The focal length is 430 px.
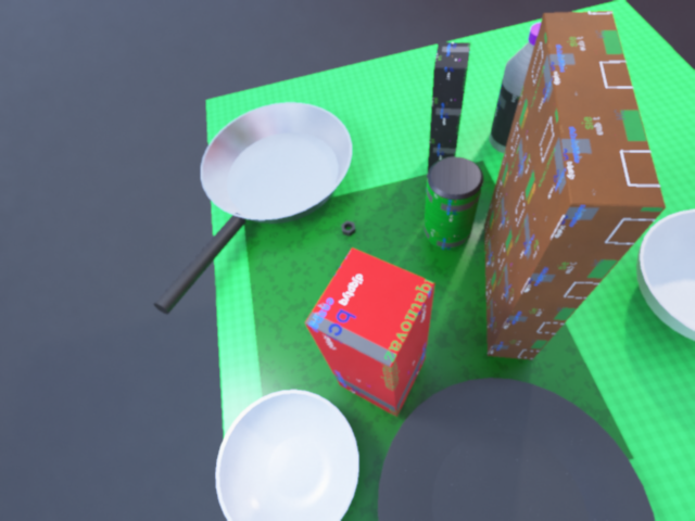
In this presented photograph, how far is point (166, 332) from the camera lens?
1.482 meters

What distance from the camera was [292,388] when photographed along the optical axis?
1.739 feet

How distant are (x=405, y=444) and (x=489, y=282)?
220 millimetres

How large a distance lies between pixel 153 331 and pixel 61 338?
1.132 feet

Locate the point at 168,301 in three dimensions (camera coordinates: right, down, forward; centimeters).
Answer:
(-22.1, 5.0, 53.0)

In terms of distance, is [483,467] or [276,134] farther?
[276,134]

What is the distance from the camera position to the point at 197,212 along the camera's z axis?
1733 millimetres

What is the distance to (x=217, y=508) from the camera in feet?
3.920

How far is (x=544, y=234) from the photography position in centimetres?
30.8

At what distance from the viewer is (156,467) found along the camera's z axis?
126.8 cm

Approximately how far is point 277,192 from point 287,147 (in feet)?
0.321

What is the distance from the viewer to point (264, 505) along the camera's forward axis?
463mm

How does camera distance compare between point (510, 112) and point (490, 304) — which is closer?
point (490, 304)

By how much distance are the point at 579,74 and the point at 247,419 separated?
1.506 ft

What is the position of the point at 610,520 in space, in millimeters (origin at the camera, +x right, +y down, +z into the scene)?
(258, 255, 419)

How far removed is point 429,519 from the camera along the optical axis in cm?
44.1

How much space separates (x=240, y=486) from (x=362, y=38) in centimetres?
219.0

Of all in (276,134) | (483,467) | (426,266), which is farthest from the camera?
(276,134)

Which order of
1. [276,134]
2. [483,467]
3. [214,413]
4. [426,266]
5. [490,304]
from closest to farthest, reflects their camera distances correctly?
1. [483,467]
2. [490,304]
3. [426,266]
4. [276,134]
5. [214,413]

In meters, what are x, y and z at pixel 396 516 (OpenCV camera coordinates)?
(0.051, 0.262, 0.439)

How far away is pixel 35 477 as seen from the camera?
4.253ft

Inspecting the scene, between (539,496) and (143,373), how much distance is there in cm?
131.6
